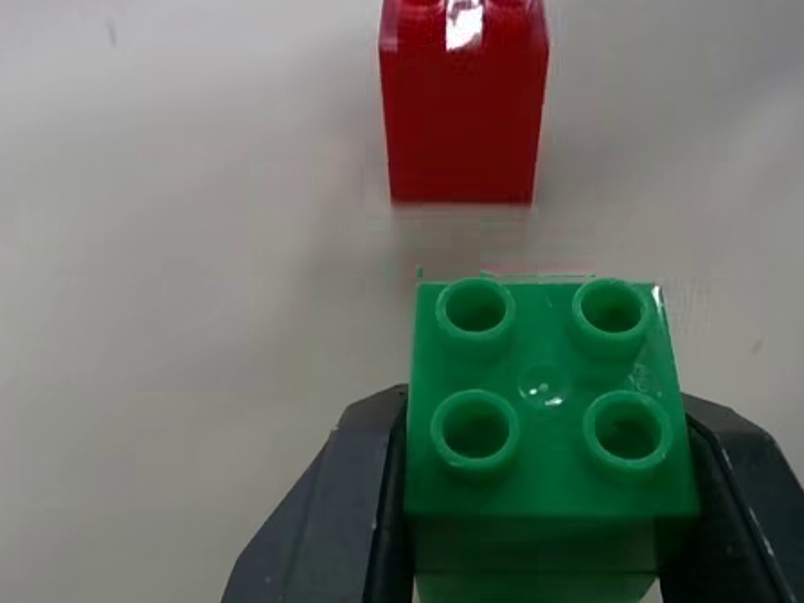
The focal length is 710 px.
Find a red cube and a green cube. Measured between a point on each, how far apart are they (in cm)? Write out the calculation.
Red cube: at (461, 72), depth: about 14.2 cm
Green cube: at (547, 436), depth: about 7.9 cm
Gap across the image: about 6.8 cm
Depth gap = 14.2 - 7.9 = 6.3 cm
Straight-line distance = sqrt(gap across the image^2 + depth gap^2) = sqrt(6.8^2 + 6.3^2) = 9.3 cm
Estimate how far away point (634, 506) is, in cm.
7.4
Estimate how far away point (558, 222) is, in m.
0.159
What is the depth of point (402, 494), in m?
0.076
